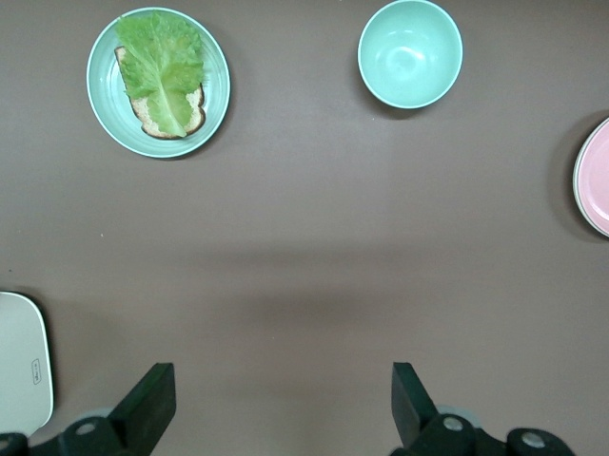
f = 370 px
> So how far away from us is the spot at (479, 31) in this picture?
51.5 cm
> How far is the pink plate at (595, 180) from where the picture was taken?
53.0 cm
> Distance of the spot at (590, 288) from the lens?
56.9 cm
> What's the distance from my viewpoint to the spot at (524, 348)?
58.6 cm
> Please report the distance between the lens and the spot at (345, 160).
54.4 cm
